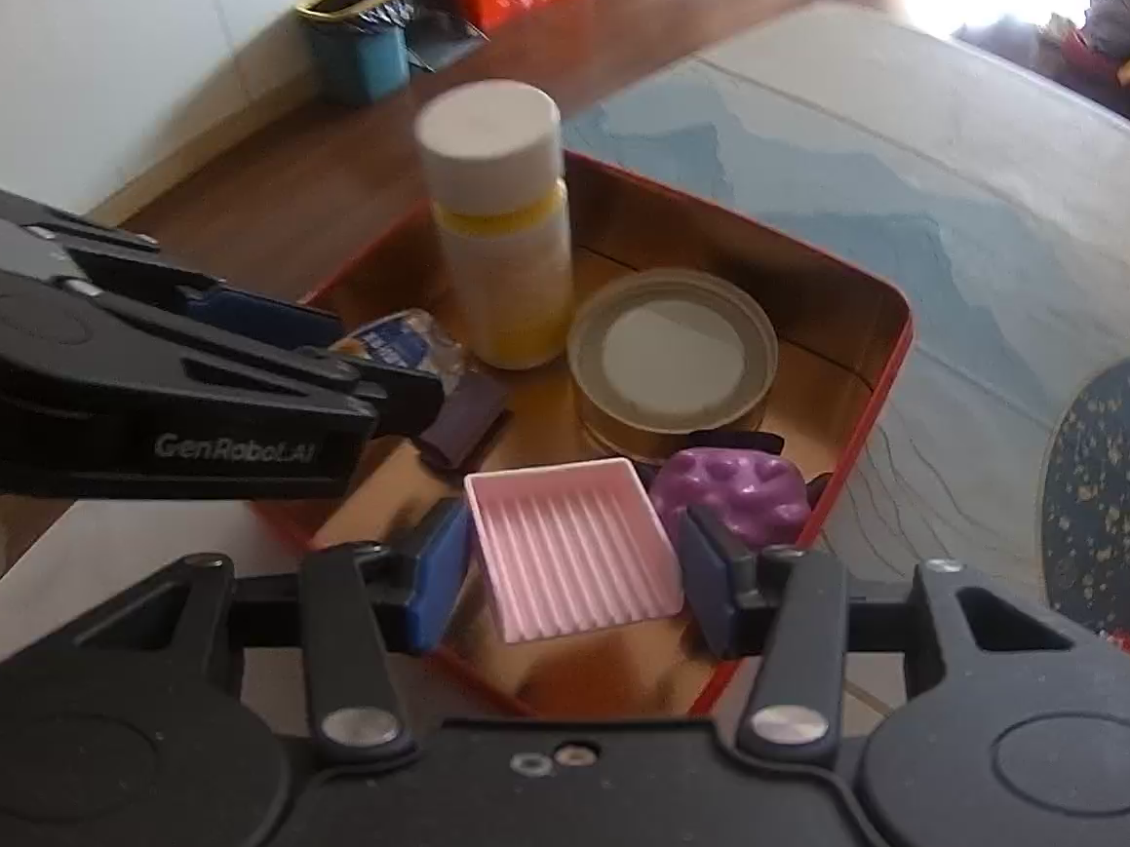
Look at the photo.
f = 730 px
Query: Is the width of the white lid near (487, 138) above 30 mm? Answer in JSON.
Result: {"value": true}
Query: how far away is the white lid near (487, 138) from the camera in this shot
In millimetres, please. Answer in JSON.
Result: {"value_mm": 209}
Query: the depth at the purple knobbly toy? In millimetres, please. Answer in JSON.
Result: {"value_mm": 198}
